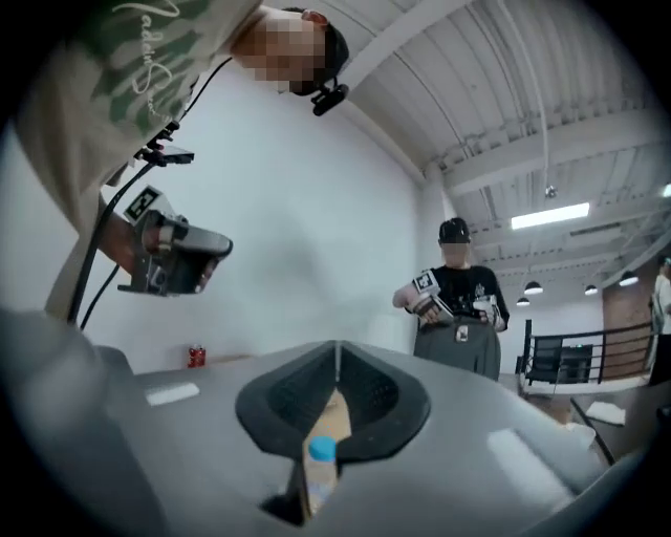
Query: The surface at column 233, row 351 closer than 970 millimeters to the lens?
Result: Yes
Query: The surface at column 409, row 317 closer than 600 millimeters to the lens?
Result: No
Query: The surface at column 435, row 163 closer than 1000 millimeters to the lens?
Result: No
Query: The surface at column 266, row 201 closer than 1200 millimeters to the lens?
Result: Yes
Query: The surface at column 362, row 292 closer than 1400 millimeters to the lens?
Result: Yes
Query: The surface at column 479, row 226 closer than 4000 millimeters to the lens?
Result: Yes
